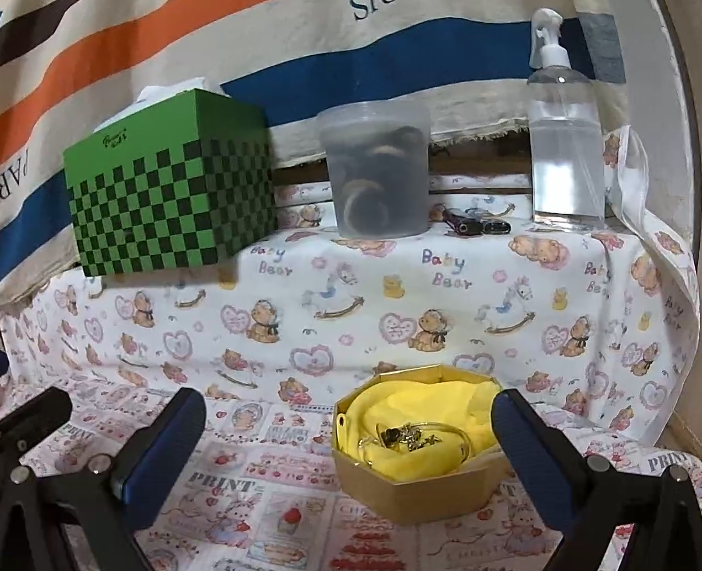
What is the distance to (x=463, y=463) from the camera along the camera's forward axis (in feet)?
0.510

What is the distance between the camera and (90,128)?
27.0 centimetres

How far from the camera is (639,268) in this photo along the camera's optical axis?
0.201 m

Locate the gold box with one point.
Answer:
(421, 478)

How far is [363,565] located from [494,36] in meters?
0.420

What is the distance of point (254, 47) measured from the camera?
0.897 feet

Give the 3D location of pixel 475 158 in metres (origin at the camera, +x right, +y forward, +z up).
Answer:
(0.146, 0.358, 0.150)

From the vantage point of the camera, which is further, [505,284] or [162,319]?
[162,319]

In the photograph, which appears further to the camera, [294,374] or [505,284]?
[294,374]

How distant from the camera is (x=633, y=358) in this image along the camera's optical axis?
0.228 metres

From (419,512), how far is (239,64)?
0.410 meters

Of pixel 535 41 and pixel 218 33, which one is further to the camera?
pixel 218 33

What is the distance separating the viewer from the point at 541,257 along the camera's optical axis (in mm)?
216

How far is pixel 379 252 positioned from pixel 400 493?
157mm

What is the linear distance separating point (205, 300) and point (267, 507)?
173 millimetres

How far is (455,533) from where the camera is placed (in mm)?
146

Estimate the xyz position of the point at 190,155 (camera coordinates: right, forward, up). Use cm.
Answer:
(-11.3, 20.7, 9.2)

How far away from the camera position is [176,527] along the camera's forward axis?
0.507ft
